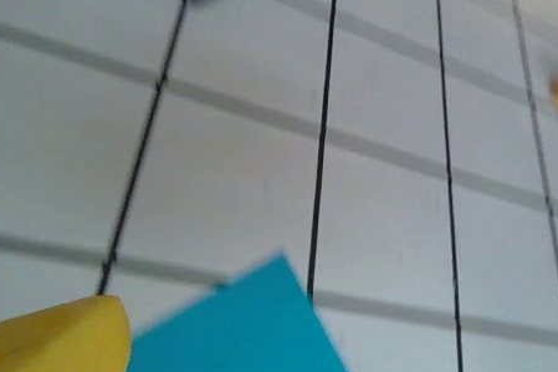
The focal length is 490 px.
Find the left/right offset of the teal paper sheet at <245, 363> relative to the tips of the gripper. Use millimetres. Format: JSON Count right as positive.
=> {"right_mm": -47}
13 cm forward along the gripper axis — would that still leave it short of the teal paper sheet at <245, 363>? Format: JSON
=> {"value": false}
